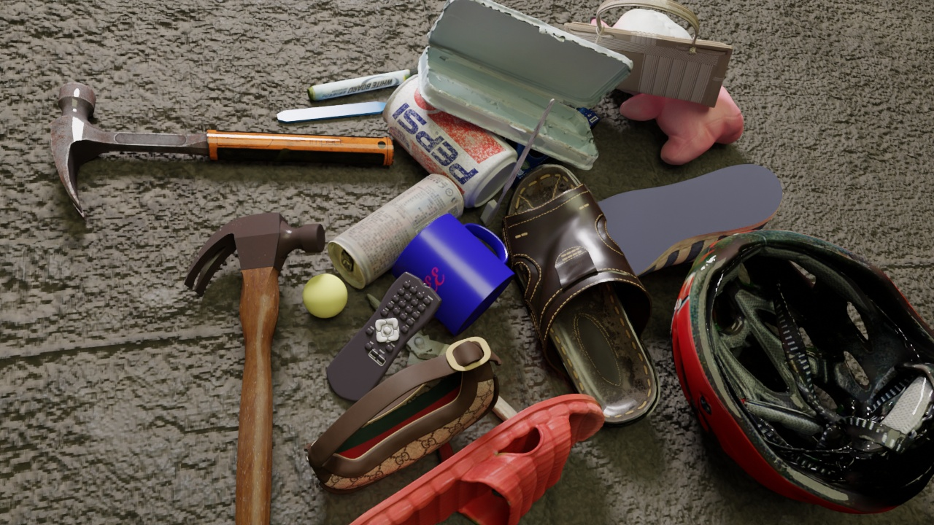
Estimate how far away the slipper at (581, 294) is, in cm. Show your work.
Edges: (536, 168), (632, 422)
Physical size across the line of sight ~ 25.8 cm
Apparent size = sqrt((632 - 536)**2 + (422 - 168)**2) = 272 px
Focal length ~ 670 px
Distance = focal length * physical size / apparent size = 670 * 25.8 / 272 = 63.6 cm
